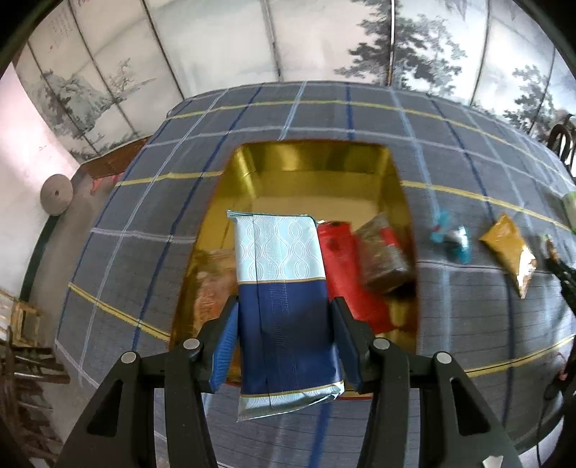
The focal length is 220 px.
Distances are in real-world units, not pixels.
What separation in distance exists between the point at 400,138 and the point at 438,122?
13.9cm

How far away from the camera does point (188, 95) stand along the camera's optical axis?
0.847 metres

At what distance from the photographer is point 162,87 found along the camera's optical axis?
785mm

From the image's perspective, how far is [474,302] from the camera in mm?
159

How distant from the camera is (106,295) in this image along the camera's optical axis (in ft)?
0.715

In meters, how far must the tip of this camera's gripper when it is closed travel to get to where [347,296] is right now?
0.049

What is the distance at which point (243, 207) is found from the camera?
250 millimetres

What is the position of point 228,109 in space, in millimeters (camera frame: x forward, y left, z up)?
(395, 124, 285)

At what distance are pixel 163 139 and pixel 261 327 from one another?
0.459m

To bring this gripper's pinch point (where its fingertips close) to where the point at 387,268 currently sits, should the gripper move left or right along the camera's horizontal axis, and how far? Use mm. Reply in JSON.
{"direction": "right", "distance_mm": 72}

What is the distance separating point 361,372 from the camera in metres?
0.064

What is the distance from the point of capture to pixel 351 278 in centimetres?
16.3

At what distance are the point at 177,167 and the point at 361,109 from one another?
341 millimetres

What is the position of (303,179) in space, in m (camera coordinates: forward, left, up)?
(0.258, -0.019, 0.079)

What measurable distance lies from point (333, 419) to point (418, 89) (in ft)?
3.737

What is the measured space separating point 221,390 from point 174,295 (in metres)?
0.107

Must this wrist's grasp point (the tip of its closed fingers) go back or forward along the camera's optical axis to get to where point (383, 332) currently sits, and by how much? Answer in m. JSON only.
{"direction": "forward", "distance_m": 0.026}

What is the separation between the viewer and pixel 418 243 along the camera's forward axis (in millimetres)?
199

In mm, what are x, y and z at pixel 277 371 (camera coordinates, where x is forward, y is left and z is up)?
(94, 4, -61)

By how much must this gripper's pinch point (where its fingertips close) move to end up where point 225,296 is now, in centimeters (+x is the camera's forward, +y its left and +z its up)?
(1.9, 4.3, -0.1)

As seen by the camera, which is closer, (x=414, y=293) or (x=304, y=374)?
(x=304, y=374)

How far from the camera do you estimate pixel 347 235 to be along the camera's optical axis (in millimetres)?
194

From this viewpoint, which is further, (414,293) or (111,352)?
(111,352)

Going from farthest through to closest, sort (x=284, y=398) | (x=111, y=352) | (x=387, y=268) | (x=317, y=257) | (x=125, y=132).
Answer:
(x=125, y=132) > (x=111, y=352) > (x=387, y=268) > (x=317, y=257) > (x=284, y=398)

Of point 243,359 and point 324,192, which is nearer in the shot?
point 243,359

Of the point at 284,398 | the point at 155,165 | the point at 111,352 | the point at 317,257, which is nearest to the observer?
the point at 284,398

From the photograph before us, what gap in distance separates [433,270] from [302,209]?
0.504 feet
